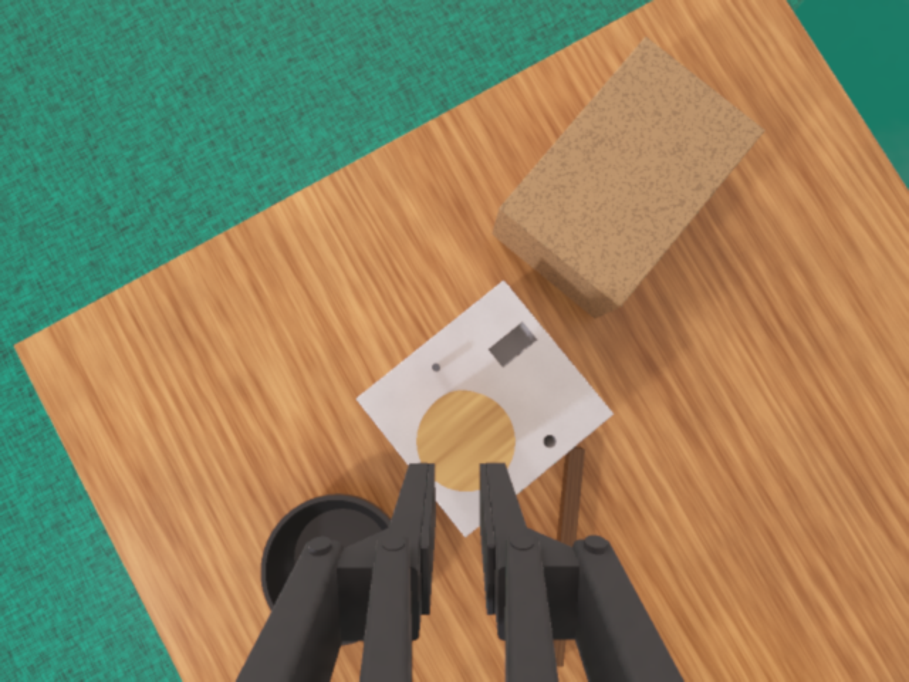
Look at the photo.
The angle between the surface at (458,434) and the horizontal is 0°.
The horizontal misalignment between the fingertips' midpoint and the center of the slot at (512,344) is 6 cm.
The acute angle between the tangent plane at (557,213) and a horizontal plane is 0°.
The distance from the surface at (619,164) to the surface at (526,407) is 14 cm.
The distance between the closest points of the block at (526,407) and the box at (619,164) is 3 cm.
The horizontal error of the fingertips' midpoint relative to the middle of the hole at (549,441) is 5 cm.
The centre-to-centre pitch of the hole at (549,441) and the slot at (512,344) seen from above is 6 cm.
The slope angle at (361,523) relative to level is 1°.
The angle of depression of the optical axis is 85°.
